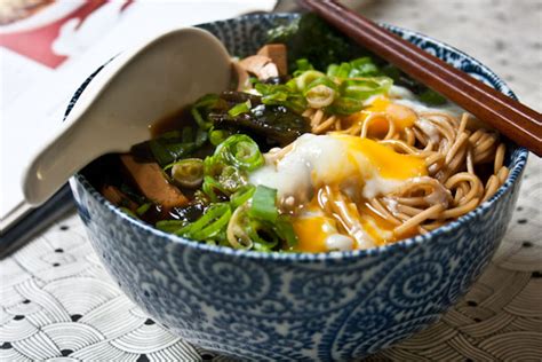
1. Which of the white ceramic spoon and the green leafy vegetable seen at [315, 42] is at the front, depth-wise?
the white ceramic spoon
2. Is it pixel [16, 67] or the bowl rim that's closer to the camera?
the bowl rim
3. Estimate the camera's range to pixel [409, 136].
16.1 inches
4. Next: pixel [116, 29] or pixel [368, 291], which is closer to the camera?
pixel [368, 291]
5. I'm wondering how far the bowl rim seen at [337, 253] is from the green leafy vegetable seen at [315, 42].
6.9 inches
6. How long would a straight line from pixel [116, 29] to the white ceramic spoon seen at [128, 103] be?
7.0 inches
